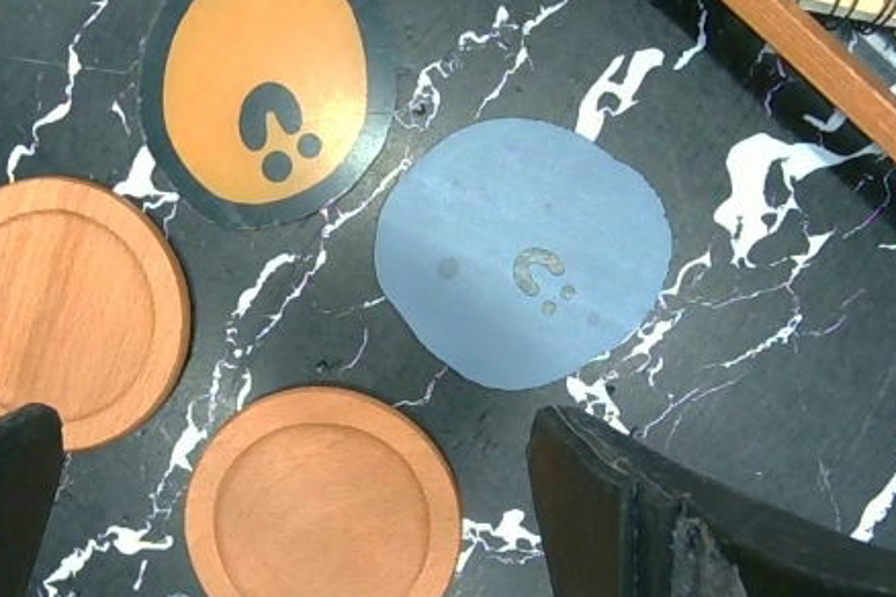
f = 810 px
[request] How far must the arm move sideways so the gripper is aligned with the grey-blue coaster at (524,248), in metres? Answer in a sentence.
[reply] The horizontal offset in the image from the tool tip to the grey-blue coaster at (524,248) is 0.068 m to the right.
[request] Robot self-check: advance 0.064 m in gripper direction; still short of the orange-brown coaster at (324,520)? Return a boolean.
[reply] False
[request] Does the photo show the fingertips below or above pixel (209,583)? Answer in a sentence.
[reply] In the photo, the fingertips are above pixel (209,583).
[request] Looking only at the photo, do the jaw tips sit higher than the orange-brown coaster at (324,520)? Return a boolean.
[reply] True.
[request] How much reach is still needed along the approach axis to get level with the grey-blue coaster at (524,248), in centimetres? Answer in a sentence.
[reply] The fingertips would draw level with the grey-blue coaster at (524,248) after a forward move of 9.5 cm.
